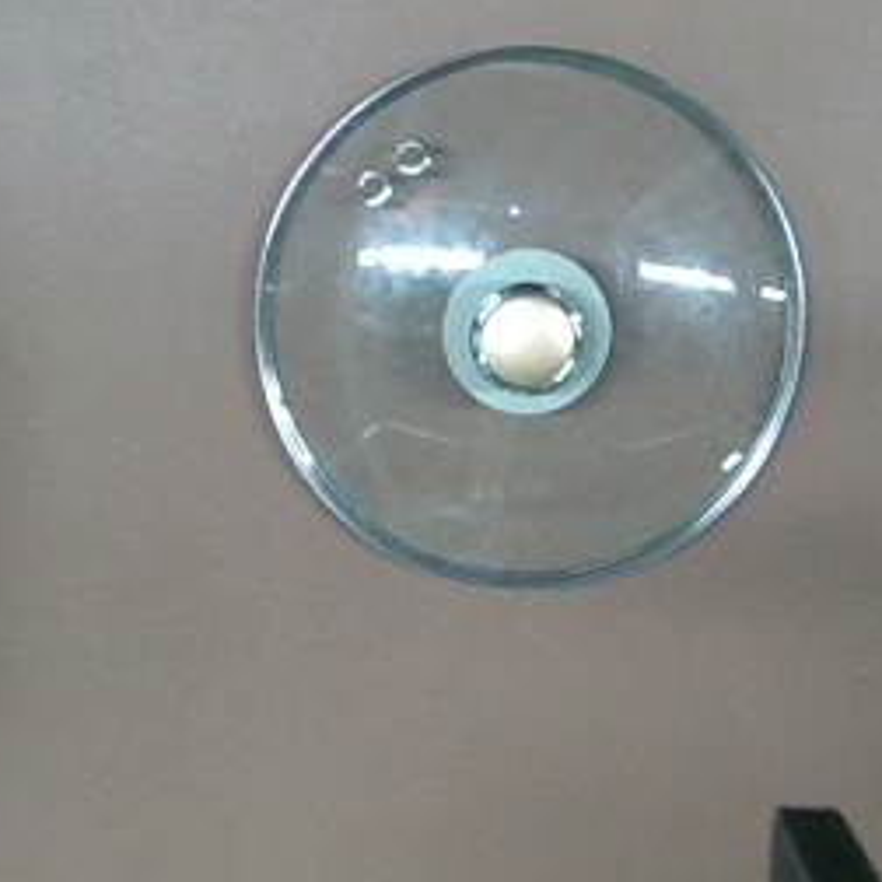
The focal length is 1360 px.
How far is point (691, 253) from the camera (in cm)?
59.9
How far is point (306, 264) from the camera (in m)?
0.602
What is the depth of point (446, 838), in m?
0.641
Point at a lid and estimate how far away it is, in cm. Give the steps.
Pixel: (530, 302)
Edges: (257, 316), (803, 316)
Apparent span = 803 - 257 = 546 px
True span ~ 24.2 cm
Distance = focal length * true span / apparent span = 1360 * 24.2 / 546 = 60.3 cm
